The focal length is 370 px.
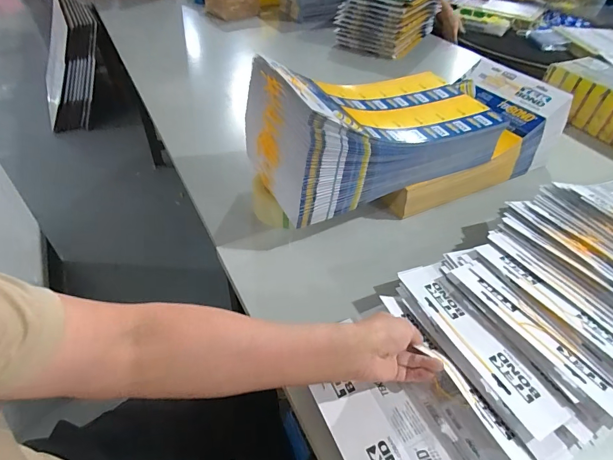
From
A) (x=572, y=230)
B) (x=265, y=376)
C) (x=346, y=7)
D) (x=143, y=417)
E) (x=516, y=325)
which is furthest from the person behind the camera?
(x=346, y=7)

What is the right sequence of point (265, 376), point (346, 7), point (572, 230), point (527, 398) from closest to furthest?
point (265, 376) < point (527, 398) < point (572, 230) < point (346, 7)

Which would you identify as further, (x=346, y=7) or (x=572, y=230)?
(x=346, y=7)

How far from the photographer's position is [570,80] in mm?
931

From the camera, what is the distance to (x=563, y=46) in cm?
129.7

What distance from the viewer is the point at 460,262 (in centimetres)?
54.6

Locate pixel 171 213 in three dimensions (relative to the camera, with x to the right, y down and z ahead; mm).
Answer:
(-673, -85, 1845)

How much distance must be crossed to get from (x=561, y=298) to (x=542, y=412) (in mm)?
164

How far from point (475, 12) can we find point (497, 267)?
147.5 centimetres

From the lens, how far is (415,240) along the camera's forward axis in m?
0.646

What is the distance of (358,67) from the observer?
121.7 cm

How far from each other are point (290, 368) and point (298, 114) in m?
0.333

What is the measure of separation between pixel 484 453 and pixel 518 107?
0.656 metres

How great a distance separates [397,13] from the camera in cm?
115.2

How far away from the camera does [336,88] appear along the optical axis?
2.421 ft

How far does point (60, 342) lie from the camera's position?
0.263 m

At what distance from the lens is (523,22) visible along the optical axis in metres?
1.446

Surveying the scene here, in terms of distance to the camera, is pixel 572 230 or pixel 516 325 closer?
pixel 516 325

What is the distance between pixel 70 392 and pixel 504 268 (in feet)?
1.744

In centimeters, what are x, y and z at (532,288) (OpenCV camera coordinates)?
(30.8, 8.0, 50.3)

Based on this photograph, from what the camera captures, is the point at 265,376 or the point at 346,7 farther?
the point at 346,7

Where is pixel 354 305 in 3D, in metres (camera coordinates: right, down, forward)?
(0.074, 0.115, 0.563)

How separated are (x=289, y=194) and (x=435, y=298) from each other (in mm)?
267
